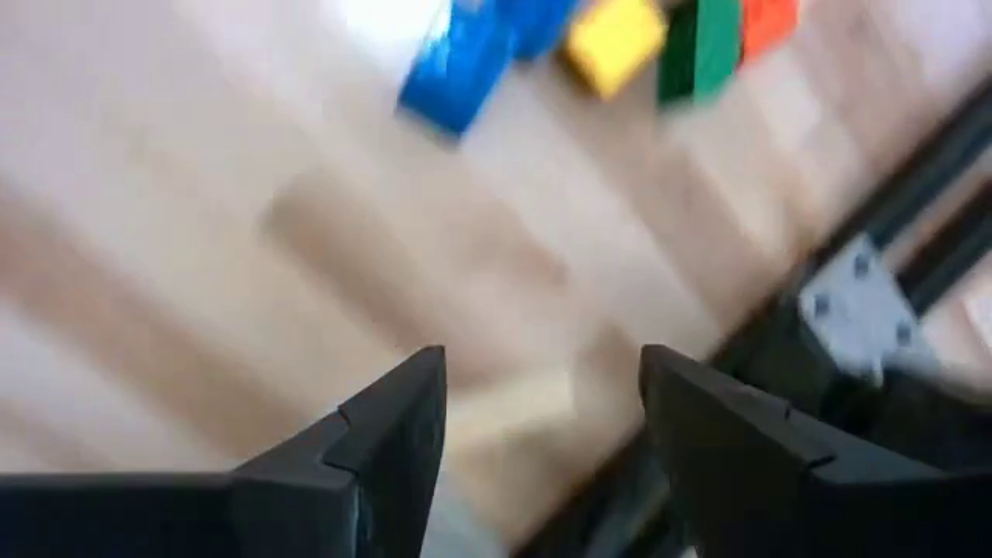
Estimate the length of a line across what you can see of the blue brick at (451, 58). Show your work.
Actual span ≈ 3.1 cm
Edge pixels: (424, 43), (494, 84)
Apparent span = √((494 - 424)² + (84 - 43)²) = 81 px
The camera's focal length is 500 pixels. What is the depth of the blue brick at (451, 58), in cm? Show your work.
Distance from the camera = focal length · actual span / apparent span = 500 · 3.1 / 81 = 19.1 cm
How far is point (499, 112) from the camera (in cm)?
22.8
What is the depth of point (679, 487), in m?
0.091
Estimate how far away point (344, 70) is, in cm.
21.0
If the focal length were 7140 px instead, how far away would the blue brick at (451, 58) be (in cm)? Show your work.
Distance from the camera = focal length · actual span / apparent span = 7140 · 3.1 / 81 = 273.3 cm
